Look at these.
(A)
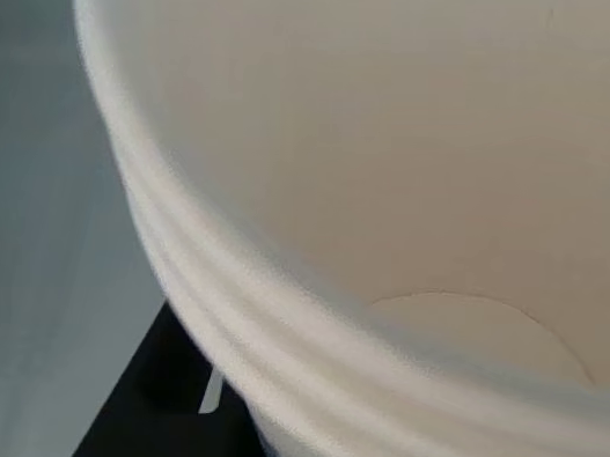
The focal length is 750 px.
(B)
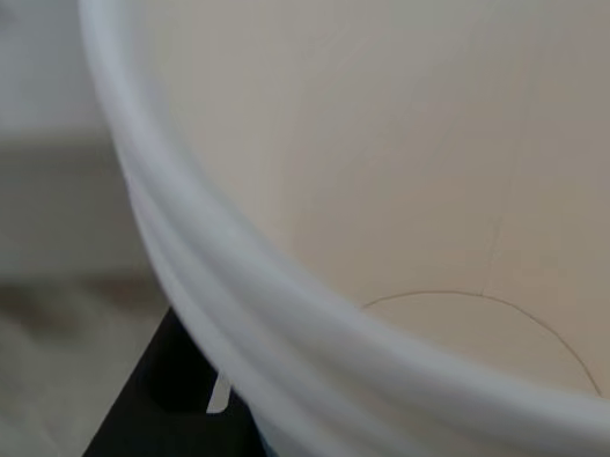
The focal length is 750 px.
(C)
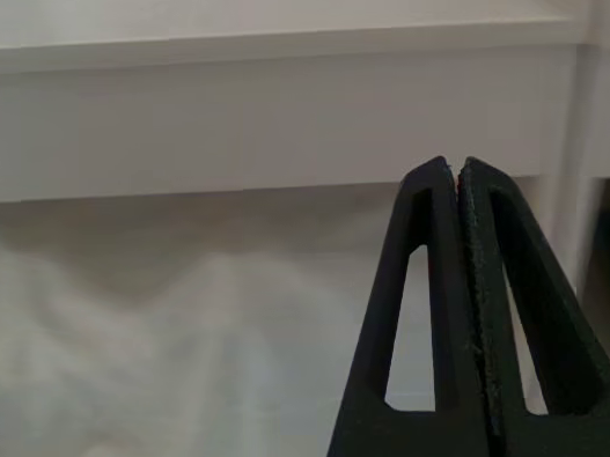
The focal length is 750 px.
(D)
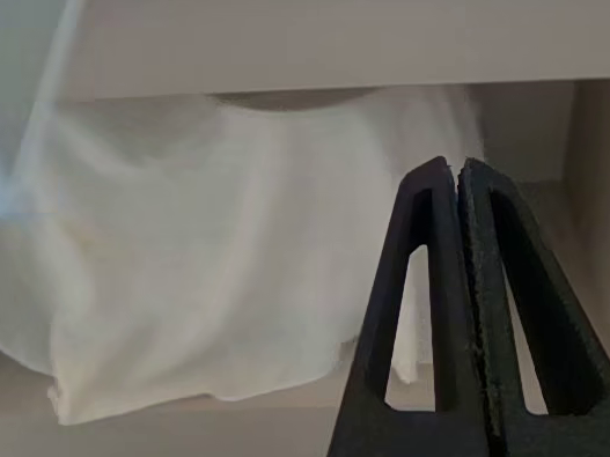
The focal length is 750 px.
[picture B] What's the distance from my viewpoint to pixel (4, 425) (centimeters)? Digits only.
72.9
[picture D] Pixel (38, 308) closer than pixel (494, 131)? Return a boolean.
True
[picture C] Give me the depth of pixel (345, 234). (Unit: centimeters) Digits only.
67.2
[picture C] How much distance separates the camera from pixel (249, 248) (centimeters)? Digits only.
65.3
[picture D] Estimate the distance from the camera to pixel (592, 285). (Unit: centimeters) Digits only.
83.3
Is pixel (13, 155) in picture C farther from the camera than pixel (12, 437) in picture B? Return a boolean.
False
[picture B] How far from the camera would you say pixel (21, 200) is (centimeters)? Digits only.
42.8
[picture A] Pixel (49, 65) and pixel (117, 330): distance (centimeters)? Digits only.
9.8
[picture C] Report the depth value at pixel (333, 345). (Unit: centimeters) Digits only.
66.6
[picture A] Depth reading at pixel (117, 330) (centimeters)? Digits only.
17.5
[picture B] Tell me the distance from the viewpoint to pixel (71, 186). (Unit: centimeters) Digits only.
41.8
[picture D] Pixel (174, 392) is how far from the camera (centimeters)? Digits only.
80.5
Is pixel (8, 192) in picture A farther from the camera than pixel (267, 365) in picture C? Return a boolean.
False
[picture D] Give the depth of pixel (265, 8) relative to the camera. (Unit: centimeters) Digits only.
47.3
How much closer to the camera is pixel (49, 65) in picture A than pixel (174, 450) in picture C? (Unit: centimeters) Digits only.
48.5
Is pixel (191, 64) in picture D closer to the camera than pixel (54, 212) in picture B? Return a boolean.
False
